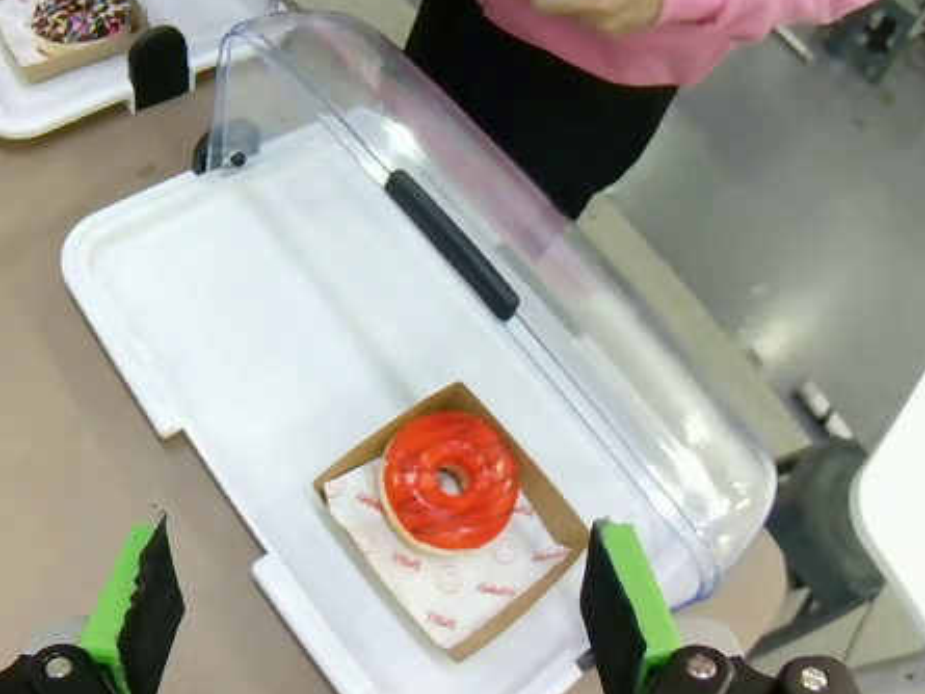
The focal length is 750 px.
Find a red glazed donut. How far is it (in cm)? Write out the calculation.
Location: (458, 445)
Opposite edges: (450, 412), (450, 551)
Apparent size = 551 − 412 = 139 px
Physical size ≈ 9.1 cm
Depth = focal length × physical size ÷ apparent size = 750 × 9.1 ÷ 139 = 49.1 cm
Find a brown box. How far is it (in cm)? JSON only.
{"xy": [560, 518], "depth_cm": 48.4}
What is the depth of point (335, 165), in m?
0.613
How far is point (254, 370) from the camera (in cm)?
51.6
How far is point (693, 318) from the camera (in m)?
1.815
